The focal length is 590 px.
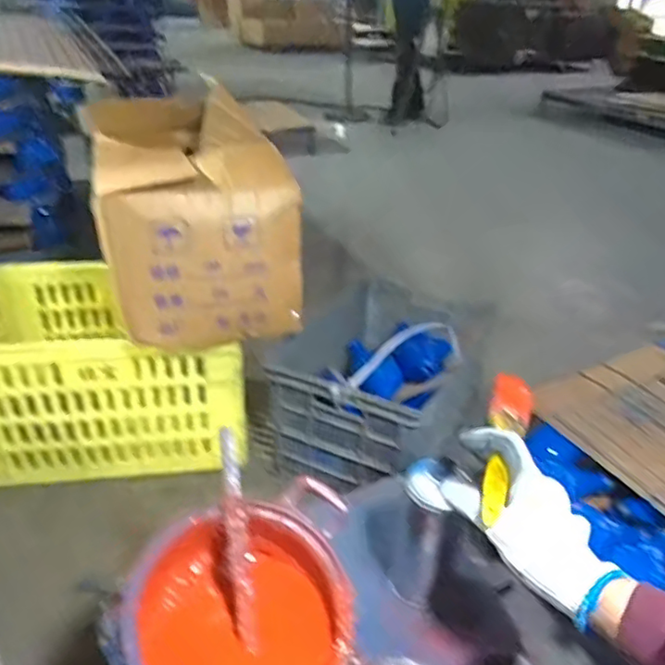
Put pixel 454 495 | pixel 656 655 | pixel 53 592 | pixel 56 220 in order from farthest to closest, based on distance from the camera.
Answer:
pixel 56 220, pixel 53 592, pixel 454 495, pixel 656 655

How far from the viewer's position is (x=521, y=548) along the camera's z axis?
463 millimetres

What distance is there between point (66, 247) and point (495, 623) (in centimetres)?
186.2

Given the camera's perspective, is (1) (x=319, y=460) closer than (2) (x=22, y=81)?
Yes

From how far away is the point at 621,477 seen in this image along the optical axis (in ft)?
3.084

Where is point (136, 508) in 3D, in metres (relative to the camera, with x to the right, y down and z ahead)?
(-0.405, 0.364, 1.223)

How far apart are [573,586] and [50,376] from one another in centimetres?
92.0

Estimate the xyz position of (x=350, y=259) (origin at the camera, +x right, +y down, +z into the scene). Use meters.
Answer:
(0.071, -0.286, 2.334)

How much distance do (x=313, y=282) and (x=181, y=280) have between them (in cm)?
153.3

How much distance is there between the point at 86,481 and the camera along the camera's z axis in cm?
118.4

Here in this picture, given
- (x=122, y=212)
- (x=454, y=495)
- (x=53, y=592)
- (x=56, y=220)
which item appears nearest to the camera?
(x=454, y=495)

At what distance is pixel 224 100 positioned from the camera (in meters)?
1.121

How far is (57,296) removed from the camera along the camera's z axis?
1.320 metres

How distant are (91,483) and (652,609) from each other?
3.467 feet

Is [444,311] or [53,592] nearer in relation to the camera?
[53,592]

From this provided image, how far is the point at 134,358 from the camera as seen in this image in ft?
3.438

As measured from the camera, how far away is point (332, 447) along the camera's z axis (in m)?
1.088

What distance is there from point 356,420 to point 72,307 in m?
0.730

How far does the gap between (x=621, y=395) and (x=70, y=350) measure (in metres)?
1.004

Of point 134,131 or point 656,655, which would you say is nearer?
point 656,655

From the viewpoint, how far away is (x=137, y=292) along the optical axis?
936mm

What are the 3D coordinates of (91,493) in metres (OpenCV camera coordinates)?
(-0.484, 0.322, 1.187)

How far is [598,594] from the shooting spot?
42.7 centimetres
